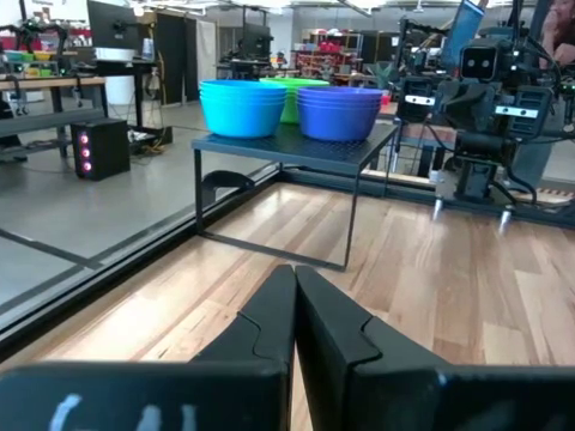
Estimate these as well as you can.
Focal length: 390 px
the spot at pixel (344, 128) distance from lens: 55 centimetres
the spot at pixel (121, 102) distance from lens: 433 centimetres
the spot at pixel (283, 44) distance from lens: 416 centimetres
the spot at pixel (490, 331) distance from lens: 39 centimetres
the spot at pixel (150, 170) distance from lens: 366 centimetres
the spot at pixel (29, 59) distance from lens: 276 centimetres
